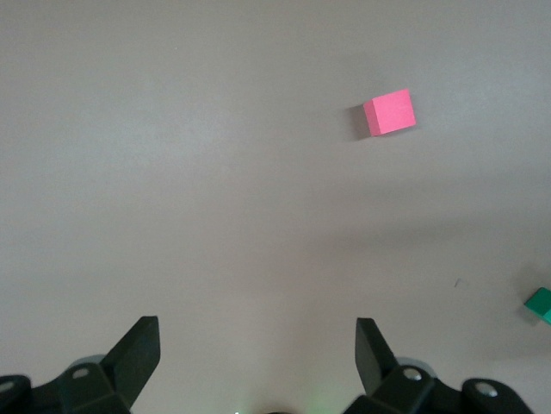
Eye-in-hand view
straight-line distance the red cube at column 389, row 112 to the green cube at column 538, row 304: 46.7 centimetres.
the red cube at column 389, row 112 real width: 7.3 centimetres.
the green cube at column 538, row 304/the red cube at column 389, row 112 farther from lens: The green cube.
